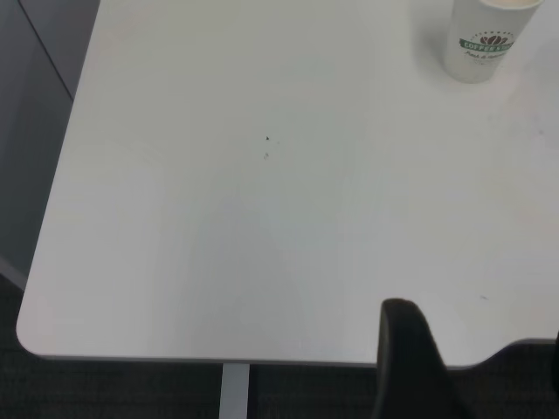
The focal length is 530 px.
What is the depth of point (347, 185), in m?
0.55
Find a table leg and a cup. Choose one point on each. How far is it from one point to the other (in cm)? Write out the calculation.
Table leg: at (233, 401), depth ≈ 115.4 cm
Cup: at (486, 26), depth ≈ 52.0 cm
Difference across the image ≈ 65.7 cm
Depth difference = 115.4 - 52.0 = 63.4 cm
Straight-line distance = sqrt(difference across the image^2 + depth difference^2) = sqrt(65.7^2 + 63.4^2) = 91.3 cm
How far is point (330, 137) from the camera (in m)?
0.57
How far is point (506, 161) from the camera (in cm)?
55.5
